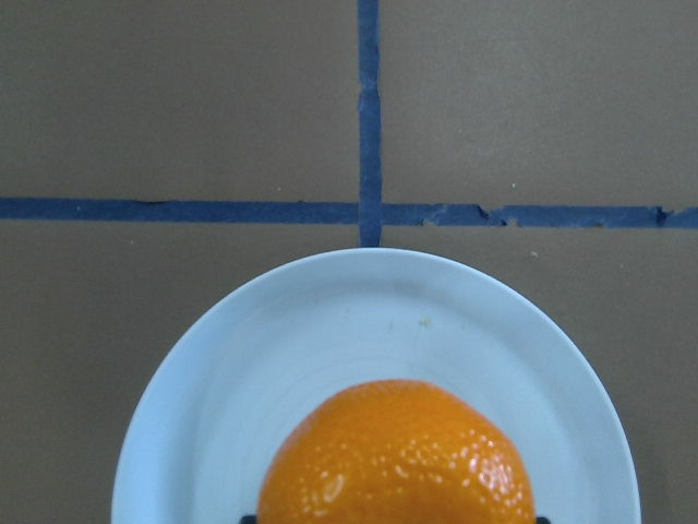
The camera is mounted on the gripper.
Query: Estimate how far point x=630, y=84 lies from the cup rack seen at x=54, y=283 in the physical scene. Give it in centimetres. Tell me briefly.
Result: I don't see any cup rack in this image.
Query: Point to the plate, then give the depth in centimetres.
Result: x=326, y=328, 20.3 centimetres
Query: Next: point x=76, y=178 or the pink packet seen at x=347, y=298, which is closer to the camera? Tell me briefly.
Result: I can't find the pink packet in this picture.
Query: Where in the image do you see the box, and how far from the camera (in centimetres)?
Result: I can't tell, because I don't see any box.
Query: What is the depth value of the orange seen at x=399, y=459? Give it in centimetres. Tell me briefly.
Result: Somewhere near 15.1 centimetres.
